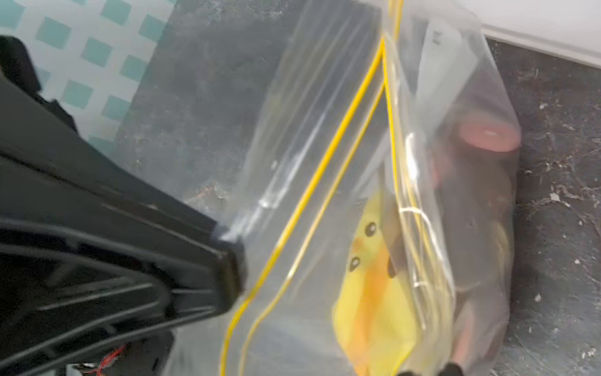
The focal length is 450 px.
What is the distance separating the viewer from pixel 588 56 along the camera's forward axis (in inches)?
8.03

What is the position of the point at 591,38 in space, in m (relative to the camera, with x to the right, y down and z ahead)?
(0.152, -0.073, 0.204)

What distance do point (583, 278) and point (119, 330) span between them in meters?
0.18

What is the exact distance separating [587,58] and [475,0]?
8.9 cm

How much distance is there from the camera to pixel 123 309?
13.2cm

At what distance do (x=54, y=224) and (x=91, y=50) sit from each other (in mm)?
643

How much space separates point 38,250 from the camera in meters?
0.13

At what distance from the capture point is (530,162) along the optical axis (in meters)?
0.22

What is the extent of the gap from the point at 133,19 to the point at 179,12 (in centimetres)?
11.3

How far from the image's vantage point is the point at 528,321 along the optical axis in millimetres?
205

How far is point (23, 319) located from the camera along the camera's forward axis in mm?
141

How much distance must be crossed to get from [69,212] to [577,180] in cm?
20.2

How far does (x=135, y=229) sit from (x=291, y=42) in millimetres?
328

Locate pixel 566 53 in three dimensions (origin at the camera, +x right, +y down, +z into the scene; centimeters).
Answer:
(14.3, -6.8, 21.4)

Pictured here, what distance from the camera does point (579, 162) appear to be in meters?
0.20

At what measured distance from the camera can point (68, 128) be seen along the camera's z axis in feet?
0.41

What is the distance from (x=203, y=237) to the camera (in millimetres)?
124

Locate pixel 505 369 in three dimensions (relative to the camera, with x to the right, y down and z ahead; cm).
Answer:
(10.0, 8.3, 21.0)
